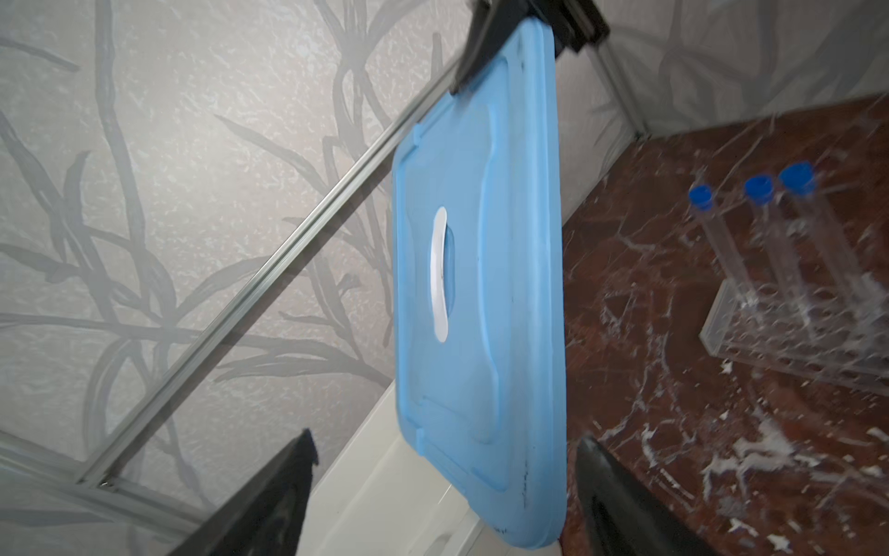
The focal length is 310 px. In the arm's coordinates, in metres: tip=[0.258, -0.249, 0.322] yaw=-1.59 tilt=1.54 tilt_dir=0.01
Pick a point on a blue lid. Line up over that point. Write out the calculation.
Blue lid: pixel (477, 203)
Going straight down, the gripper lands: below the picture
Gap right in the picture ≈ 0.036 m
Gap up in the picture ≈ 0.175 m
Picture right, in the arm's axes = (cos(yaw), sin(yaw)) = (cos(-1.59), sin(-1.59)) = (-0.019, -1.000)
Picture up, in the arm's axes = (-sin(yaw), cos(yaw)) = (1.000, -0.019)
Move = gap right × picture right + gap up × picture up = 0.036 × (-0.019, -1.000) + 0.175 × (1.000, -0.019) = (0.174, -0.039) m
New position = tip + move = (0.258, -0.249) + (0.174, -0.039) = (0.432, -0.288) m
Distance to move = √(0.174² + (-0.039)²) = 0.178 m
Lined up before moving (within 0.02 m)? 0.178 ≥ 0.02, so no
